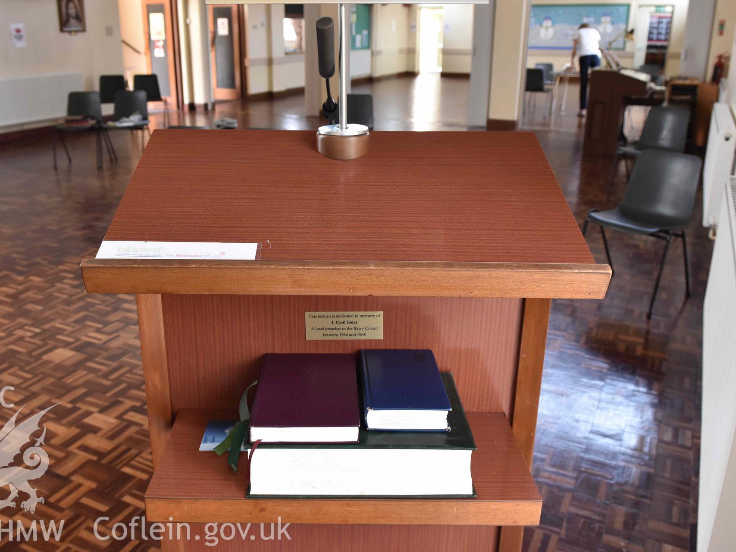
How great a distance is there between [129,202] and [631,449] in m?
2.32

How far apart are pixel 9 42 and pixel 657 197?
8896 millimetres

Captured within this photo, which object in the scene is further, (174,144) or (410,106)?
(410,106)

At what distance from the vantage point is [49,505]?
230 centimetres

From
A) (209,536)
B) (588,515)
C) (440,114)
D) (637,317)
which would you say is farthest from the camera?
(440,114)

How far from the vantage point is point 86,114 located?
7.90 meters

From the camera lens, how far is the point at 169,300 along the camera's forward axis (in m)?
1.33

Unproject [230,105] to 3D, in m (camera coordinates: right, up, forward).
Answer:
(-2.69, 3.33, 13.01)

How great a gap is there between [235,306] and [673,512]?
185 cm

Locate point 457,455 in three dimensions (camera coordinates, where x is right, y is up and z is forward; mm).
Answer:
(148, -297, 1112)

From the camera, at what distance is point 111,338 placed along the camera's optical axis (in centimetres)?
355

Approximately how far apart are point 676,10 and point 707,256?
46.9 ft

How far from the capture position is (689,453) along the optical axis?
8.86ft

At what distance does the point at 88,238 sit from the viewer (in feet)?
17.1

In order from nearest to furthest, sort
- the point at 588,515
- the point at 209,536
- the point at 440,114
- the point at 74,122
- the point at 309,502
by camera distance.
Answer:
the point at 309,502 < the point at 209,536 < the point at 588,515 < the point at 74,122 < the point at 440,114

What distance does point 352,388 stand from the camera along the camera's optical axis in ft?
3.98

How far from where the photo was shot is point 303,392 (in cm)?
118

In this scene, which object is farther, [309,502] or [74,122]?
[74,122]

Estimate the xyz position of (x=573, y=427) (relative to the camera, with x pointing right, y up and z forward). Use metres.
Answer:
(0.87, -0.64, 2.86)

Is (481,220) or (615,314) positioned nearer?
(481,220)

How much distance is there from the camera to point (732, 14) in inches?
364

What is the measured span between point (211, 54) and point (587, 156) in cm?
843

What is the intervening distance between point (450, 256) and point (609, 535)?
1.63m
